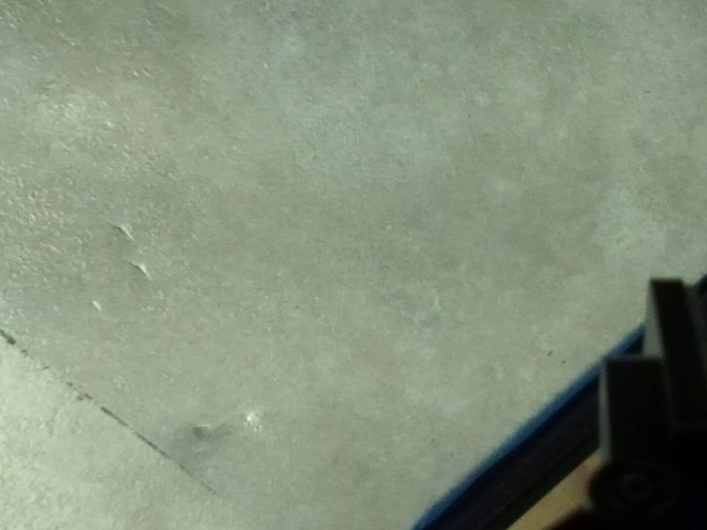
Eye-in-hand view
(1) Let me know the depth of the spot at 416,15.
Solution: I'd estimate 0.356 metres.
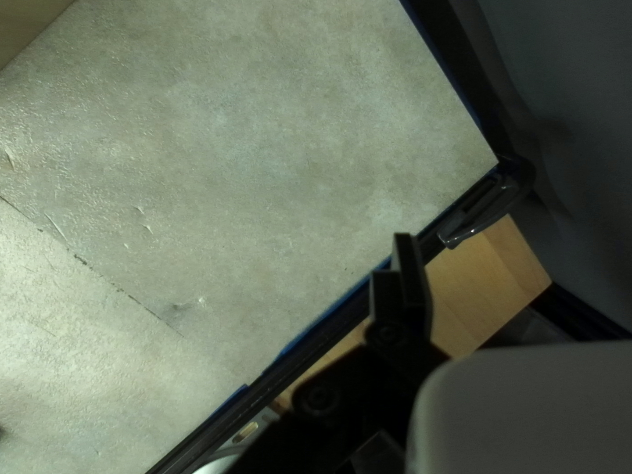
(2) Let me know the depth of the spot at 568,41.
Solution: I'd estimate 0.346 metres.
